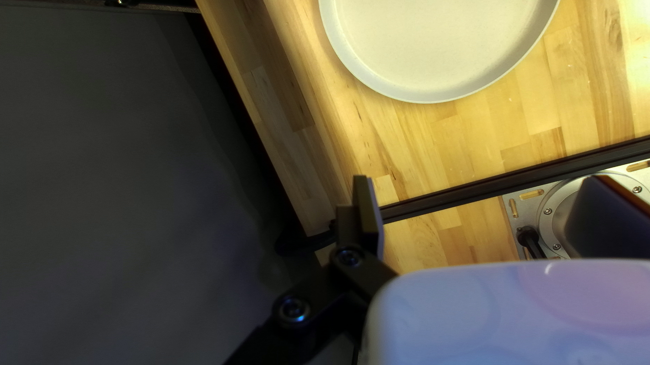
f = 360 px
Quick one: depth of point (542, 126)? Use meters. 0.433
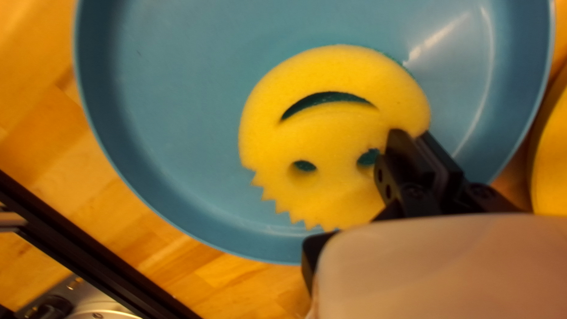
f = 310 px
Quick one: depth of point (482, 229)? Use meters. 0.075
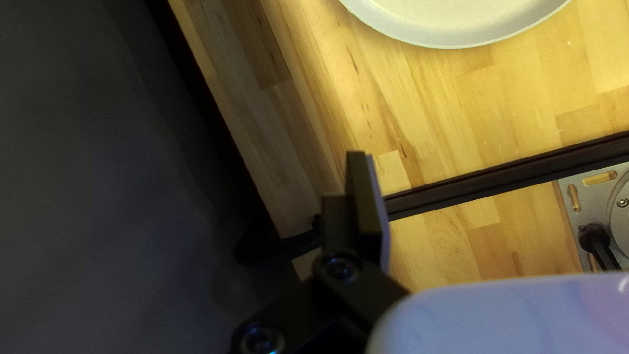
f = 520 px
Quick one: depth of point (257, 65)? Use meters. 0.488
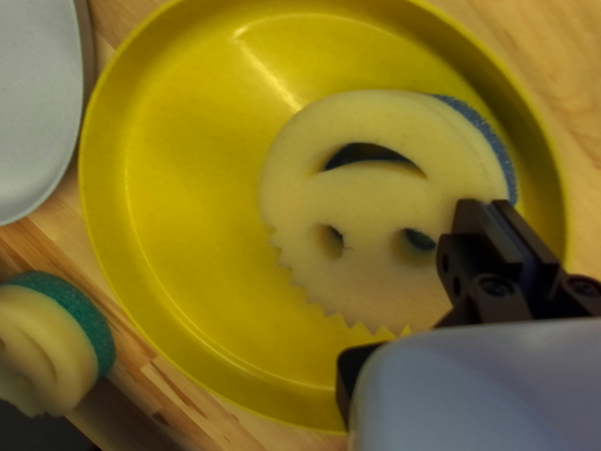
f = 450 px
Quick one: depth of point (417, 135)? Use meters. 0.147
